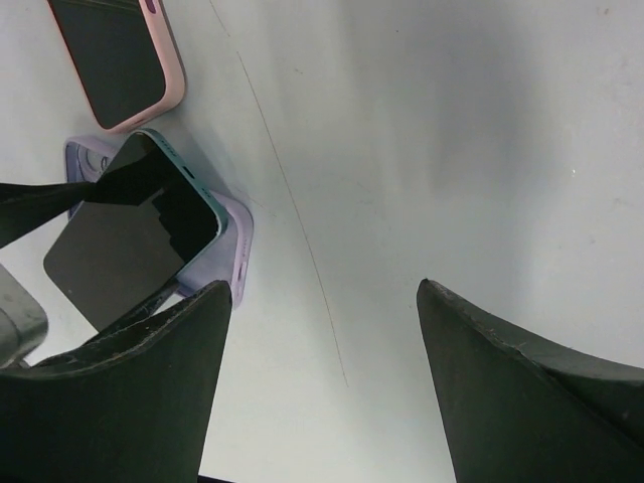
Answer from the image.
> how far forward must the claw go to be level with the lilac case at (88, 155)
It's 13.6 centimetres.
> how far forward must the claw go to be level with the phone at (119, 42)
It's 13.6 centimetres.
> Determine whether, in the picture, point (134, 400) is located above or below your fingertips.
Point (134, 400) appears below the fingertips in the picture.
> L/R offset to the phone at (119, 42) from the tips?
Just about 11.1 centimetres left.
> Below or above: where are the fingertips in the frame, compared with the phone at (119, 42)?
In the frame, the fingertips are below the phone at (119, 42).
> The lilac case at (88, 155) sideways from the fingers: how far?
Best guess: 16.4 centimetres left.
